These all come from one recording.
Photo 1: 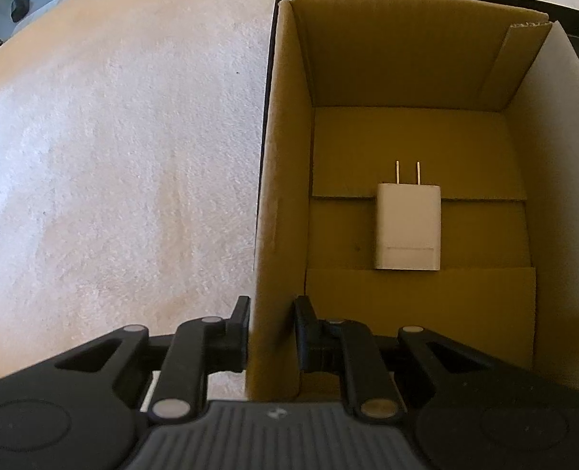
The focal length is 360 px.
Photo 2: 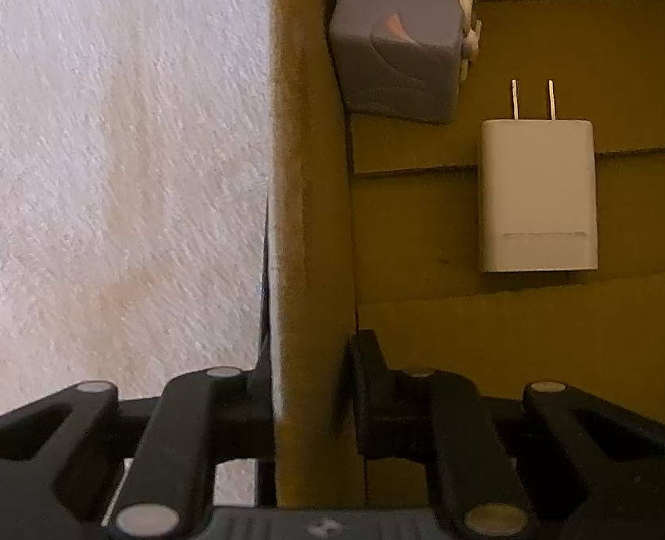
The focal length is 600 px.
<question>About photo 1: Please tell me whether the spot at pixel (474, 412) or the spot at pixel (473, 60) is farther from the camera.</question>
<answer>The spot at pixel (473, 60).</answer>
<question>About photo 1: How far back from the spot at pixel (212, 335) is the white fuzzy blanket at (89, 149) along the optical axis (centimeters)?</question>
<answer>17.2 cm.</answer>
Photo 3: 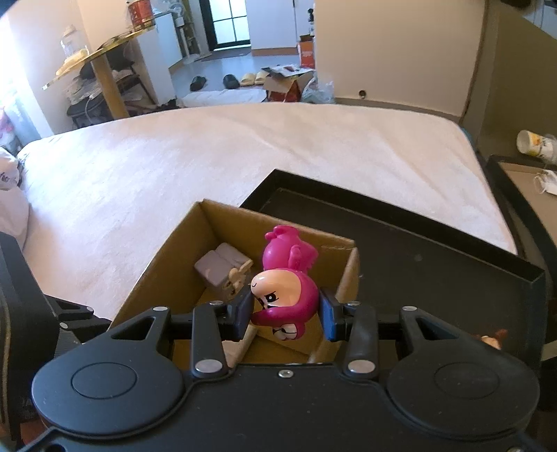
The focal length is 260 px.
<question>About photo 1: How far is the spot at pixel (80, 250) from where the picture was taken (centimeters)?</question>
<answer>23.8 cm.</answer>
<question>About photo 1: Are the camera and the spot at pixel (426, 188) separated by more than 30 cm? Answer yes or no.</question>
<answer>No.</answer>
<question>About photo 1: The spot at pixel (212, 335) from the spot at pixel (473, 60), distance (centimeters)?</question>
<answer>19.0 cm.</answer>
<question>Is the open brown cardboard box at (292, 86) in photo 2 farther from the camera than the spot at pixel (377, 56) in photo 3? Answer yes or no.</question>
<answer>No.</answer>
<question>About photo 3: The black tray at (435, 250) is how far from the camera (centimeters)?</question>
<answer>27.9 cm.</answer>
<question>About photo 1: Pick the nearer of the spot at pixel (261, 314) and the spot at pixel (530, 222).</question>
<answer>The spot at pixel (261, 314).</answer>
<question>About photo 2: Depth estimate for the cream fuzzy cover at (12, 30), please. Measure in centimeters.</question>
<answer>24.8 cm.</answer>
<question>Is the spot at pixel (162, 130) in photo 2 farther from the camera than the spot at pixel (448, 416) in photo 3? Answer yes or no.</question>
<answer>Yes.</answer>
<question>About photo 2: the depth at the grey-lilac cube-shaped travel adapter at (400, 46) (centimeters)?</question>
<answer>15.9 cm.</answer>
